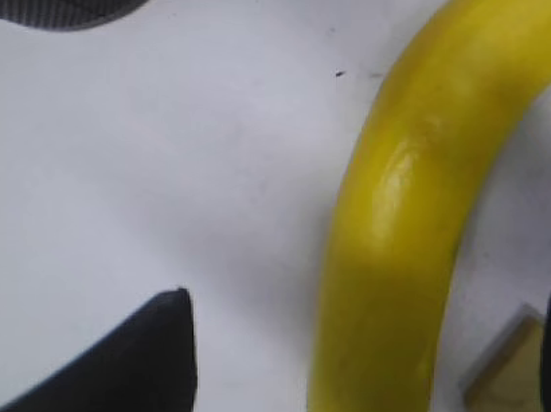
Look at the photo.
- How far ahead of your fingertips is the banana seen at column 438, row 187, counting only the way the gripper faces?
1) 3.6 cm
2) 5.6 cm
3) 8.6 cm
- 2
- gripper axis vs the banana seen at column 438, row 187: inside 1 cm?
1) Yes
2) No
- 2
